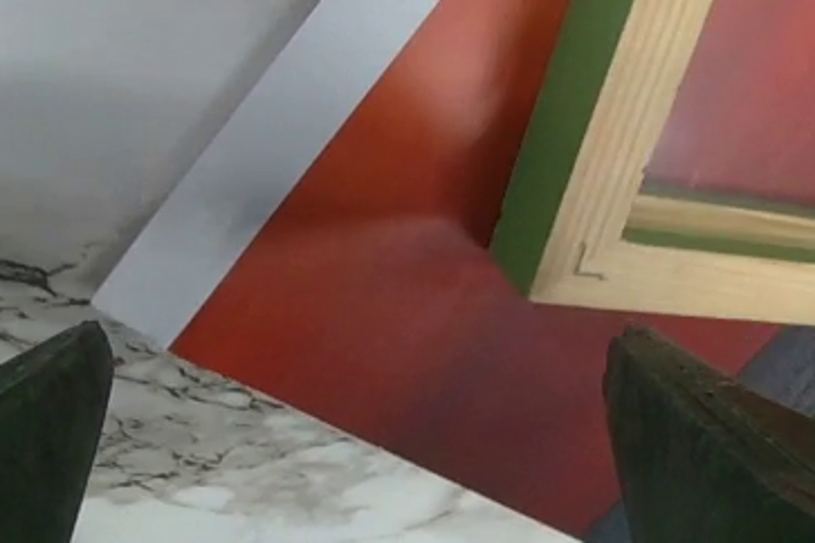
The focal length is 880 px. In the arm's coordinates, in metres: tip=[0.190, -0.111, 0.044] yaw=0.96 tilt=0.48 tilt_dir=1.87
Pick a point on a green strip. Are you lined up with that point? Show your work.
Green strip: at (596, 5)
Going straight down, the gripper lands at: (317, 260)
Offset right in the picture ≈ 0.049 m
Offset up in the picture ≈ 0.050 m
Picture right, in the arm's axes = (cos(yaw), sin(yaw)) = (cos(0.96), sin(0.96)) = (0.574, 0.819)
Picture up, in the arm's axes = (-sin(yaw), cos(yaw)) = (-0.819, 0.574)
Move = offset right · picture right + offset up · picture up = 0.049 · (0.574, 0.819) + 0.050 · (-0.819, 0.574) = (-0.013, 0.069) m
New position = tip + move = (0.190, -0.111) + (-0.013, 0.069) = (0.177, -0.042) m
Distance to move = √((-0.013)² + 0.069²) = 0.070 m
Lined up (within 0.02 m)? 0.070 ≥ 0.02, so no
